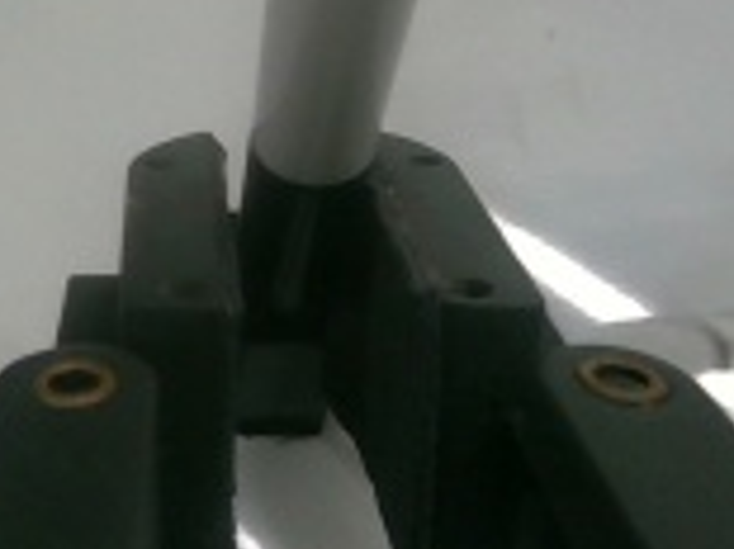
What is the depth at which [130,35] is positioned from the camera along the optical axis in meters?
0.145

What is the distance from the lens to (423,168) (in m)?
0.103

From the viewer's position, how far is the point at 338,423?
97 millimetres

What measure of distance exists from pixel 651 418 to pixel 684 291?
42 mm

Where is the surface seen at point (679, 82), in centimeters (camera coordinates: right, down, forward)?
(3.3, -2.1, 11.7)

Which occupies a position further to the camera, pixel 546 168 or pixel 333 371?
pixel 546 168

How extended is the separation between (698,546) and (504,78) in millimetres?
73

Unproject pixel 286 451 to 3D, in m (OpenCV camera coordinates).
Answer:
(-0.008, 0.016, 0.096)

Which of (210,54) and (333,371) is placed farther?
(210,54)

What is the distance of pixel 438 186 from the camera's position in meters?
0.097

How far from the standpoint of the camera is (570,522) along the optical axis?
0.068 metres

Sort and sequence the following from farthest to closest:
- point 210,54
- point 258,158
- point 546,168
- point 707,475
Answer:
point 210,54, point 546,168, point 258,158, point 707,475

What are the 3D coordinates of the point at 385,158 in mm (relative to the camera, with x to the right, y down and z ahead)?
(2, -11, 100)

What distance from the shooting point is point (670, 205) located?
113 millimetres

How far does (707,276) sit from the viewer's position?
0.360 feet

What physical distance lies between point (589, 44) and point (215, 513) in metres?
0.072

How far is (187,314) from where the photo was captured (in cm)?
7.6

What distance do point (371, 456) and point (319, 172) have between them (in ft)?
0.088

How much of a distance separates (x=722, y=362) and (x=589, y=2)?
0.144 feet

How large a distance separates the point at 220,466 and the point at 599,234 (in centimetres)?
5.4

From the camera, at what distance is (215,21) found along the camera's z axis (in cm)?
14.1

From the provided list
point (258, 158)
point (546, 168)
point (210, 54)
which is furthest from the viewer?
point (210, 54)

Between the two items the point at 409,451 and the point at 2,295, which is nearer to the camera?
the point at 409,451
